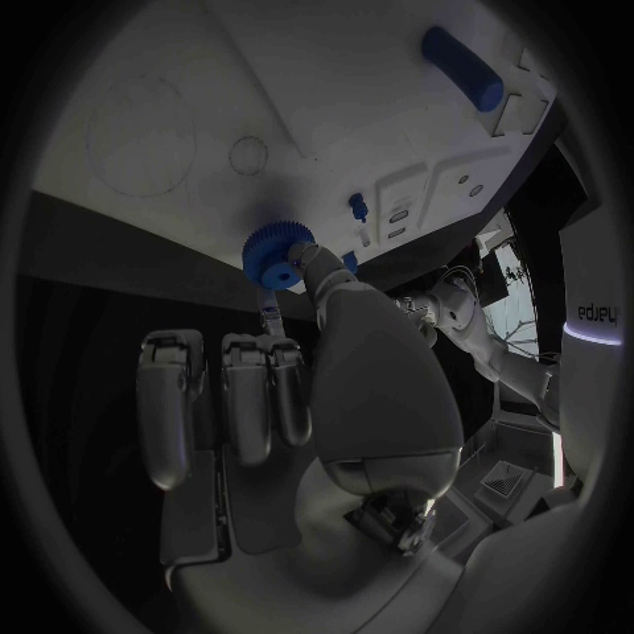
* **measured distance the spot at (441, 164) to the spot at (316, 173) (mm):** 122
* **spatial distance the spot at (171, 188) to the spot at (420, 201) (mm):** 232
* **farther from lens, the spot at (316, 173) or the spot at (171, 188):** spot at (316, 173)
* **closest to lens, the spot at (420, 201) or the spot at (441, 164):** spot at (441, 164)
